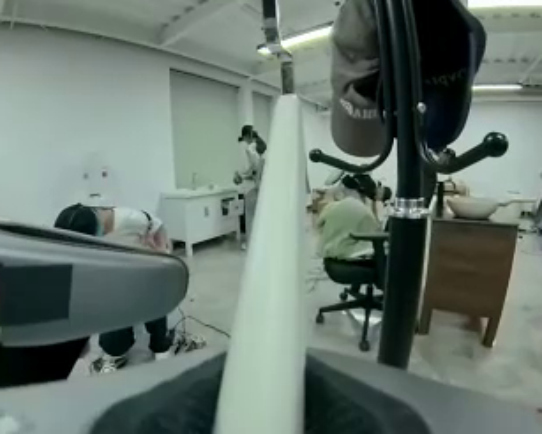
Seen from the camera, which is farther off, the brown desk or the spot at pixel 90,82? the spot at pixel 90,82
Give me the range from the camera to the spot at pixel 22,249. about 7 cm
